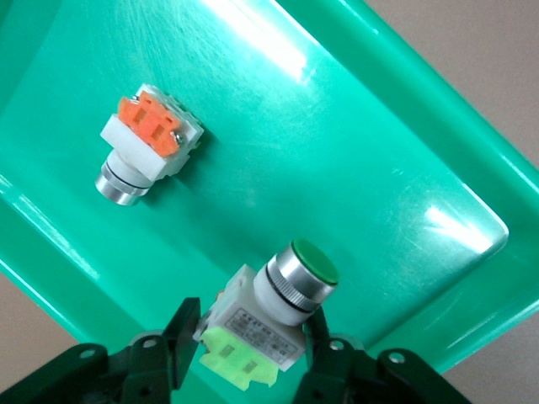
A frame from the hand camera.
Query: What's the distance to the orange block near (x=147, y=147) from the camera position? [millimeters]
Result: Roughly 159 mm.
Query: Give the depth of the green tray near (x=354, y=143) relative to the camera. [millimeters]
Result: Roughly 171 mm.
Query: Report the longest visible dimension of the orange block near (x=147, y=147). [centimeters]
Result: Roughly 6.3 cm.
